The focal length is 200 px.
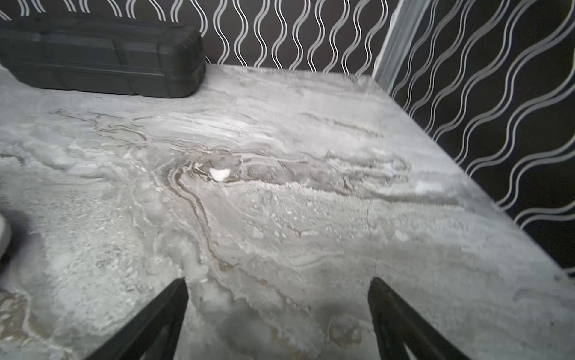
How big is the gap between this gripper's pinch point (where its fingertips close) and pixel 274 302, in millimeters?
44

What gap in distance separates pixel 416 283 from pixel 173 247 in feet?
0.594

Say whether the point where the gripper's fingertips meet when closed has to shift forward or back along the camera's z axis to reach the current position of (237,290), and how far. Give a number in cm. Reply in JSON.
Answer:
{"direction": "forward", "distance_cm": 3.8}

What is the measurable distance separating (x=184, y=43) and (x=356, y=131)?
27.0cm

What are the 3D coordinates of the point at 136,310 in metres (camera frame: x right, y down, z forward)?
(-0.085, 0.075, 0.121)

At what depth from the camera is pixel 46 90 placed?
0.946ft

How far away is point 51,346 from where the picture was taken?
0.106 meters

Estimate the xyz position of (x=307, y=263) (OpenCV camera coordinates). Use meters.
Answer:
(0.022, 0.061, 0.151)

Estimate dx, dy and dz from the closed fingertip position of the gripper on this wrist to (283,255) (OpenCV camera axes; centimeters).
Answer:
(0.3, 0.5, 5.8)

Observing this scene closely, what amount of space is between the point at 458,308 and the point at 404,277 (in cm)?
3.5

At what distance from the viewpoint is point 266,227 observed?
0.552 feet

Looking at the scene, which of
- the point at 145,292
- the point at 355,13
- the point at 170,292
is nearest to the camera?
the point at 170,292

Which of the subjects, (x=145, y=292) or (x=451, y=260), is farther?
(x=451, y=260)

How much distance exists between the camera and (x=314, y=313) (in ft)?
0.421

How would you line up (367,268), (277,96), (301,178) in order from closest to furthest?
(367,268), (301,178), (277,96)

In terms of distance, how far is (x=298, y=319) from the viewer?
0.125 metres

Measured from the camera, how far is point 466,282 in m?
0.153

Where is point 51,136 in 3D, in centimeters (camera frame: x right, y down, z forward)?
(-25.0, -4.1, 22.1)

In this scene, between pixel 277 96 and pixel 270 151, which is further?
pixel 277 96

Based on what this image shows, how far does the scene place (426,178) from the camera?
234 mm

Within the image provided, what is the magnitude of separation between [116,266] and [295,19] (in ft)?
1.710

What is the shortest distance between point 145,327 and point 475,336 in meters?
0.188

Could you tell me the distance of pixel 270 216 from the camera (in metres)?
0.176

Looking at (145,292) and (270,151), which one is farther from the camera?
(270,151)

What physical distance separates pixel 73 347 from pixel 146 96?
287 millimetres

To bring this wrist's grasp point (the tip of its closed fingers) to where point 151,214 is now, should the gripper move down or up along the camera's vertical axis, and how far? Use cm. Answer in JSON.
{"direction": "up", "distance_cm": 2.1}

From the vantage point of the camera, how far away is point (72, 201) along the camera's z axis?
0.167 meters
